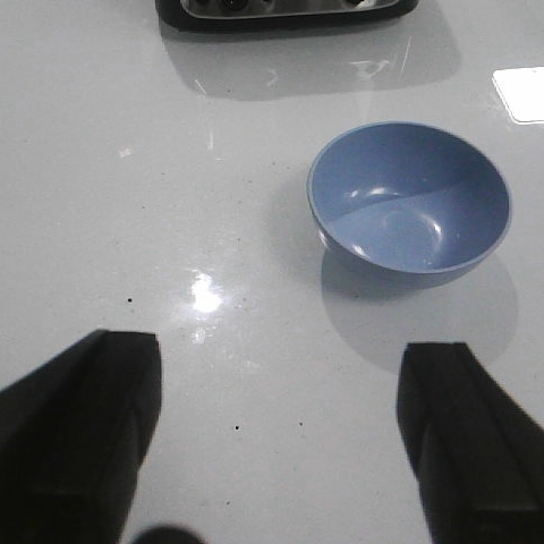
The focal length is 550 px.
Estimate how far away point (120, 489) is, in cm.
8.8
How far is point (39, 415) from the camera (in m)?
0.08
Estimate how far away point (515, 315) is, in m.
0.38
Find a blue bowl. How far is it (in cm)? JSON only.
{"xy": [413, 209], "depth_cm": 42.8}
